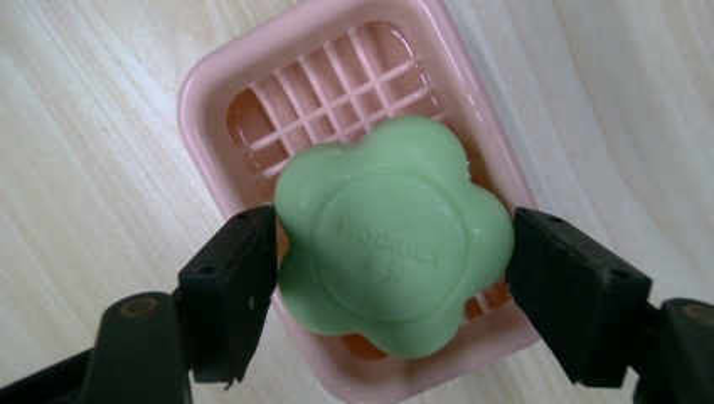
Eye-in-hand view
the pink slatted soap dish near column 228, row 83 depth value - 4.2 inches
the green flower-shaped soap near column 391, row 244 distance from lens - 3.5 inches
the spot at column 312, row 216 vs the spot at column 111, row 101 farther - The spot at column 111, row 101
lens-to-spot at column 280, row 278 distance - 3.2 inches
